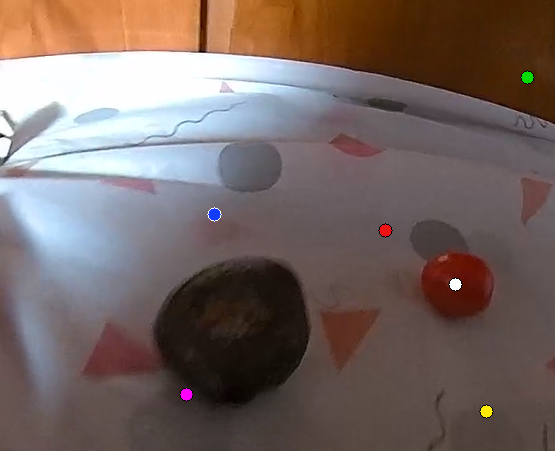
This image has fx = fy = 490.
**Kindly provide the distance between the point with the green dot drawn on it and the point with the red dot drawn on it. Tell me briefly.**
approx 10.5 in

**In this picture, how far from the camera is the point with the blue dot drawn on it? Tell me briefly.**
8.6 in.

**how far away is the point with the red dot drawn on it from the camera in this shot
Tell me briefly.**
It's about 9.0 in away.

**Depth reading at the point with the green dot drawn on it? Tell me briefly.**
Approximately 14.9 in.

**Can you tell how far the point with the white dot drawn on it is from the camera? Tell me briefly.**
That's 7.2 in.

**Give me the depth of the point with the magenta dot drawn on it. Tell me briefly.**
Approximately 5.4 in.

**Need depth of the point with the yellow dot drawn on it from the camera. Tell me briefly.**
5.9 in, roughly.

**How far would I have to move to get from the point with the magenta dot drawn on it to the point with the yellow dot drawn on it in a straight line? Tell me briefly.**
Roughly 4.1 in.

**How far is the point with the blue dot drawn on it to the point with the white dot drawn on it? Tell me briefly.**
About 4.3 in apart.

